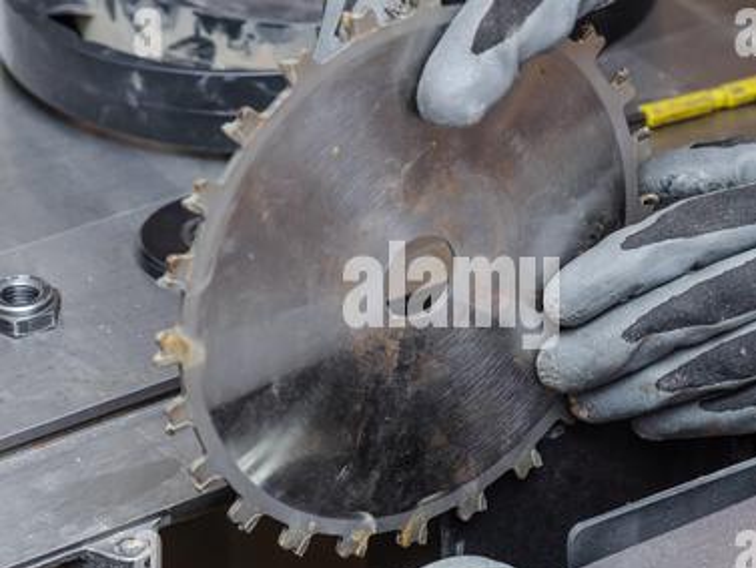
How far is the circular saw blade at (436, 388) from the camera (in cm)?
130.4
